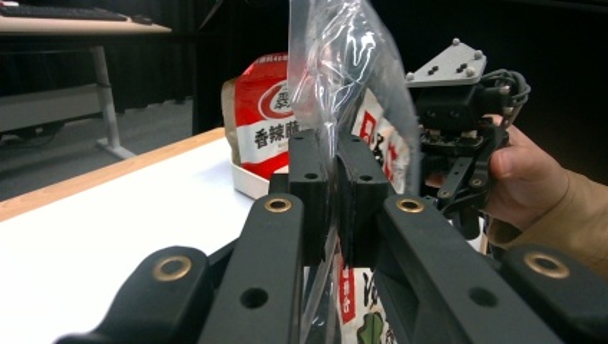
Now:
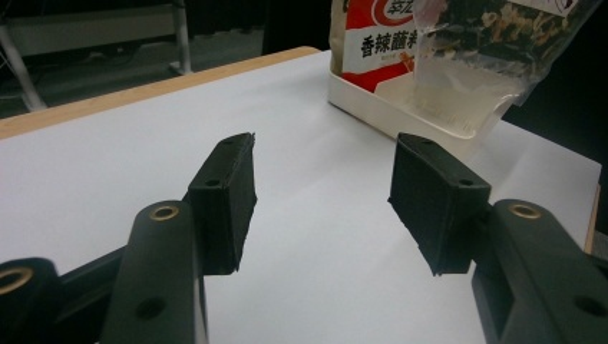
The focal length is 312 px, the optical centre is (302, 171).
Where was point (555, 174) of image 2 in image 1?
hidden
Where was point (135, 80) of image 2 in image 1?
[56, 162]
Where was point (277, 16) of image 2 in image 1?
[204, 91]
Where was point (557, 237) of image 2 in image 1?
on the gripper
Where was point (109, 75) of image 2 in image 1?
[25, 158]
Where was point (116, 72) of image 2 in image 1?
[34, 154]
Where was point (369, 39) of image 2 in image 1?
[261, 132]
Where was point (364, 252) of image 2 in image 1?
out of view
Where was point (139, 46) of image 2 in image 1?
[63, 125]
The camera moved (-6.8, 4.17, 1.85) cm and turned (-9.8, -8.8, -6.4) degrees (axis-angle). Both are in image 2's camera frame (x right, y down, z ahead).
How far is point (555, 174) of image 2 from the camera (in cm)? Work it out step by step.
In image 1: hidden, so can't triangulate
Depth by eye ≈ 42.2 cm
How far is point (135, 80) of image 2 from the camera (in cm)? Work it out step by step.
In image 1: (56, 162)
Lens distortion: small
With the camera's turn undone = (56, 162) rotated by (9.8, 8.8, 6.4) degrees = (126, 88)
Disparity in x = 126 - 135 = -9 px, too small to triangulate
Depth by eye ≈ 176.7 cm
